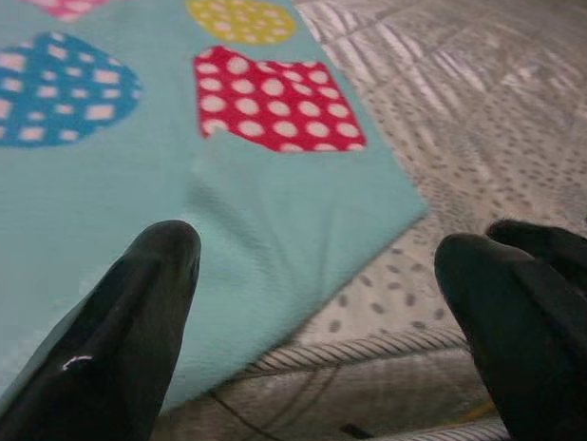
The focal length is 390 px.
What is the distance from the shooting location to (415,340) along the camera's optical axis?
0.673 feet

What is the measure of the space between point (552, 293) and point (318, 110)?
295 millimetres

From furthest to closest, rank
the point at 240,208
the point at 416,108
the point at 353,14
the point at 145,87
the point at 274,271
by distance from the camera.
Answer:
the point at 353,14 → the point at 416,108 → the point at 145,87 → the point at 240,208 → the point at 274,271

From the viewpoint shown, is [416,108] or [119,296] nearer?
[119,296]

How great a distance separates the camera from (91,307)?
0.064 metres

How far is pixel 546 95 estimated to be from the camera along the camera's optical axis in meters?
0.487

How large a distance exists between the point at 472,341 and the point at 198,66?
333mm

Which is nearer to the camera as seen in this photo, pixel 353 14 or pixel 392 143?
pixel 392 143

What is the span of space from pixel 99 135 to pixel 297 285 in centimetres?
17.0

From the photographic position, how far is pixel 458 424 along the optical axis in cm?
22.8

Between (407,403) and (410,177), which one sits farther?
(410,177)

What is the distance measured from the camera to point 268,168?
268mm

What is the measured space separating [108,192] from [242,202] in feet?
0.255

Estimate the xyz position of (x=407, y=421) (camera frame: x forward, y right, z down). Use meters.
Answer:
(0.216, 0.063, 0.112)

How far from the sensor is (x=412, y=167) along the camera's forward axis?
0.319 metres

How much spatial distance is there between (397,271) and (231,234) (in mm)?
103

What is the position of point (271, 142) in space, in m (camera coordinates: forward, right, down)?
(0.294, -0.017, -0.060)

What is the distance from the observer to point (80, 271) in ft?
0.612

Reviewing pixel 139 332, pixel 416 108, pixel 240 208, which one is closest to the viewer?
pixel 139 332

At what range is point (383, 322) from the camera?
0.685 ft

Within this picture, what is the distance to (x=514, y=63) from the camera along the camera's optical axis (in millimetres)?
545

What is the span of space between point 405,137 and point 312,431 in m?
0.256

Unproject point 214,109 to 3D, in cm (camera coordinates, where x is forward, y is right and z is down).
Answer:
(30.4, -6.3, -8.8)
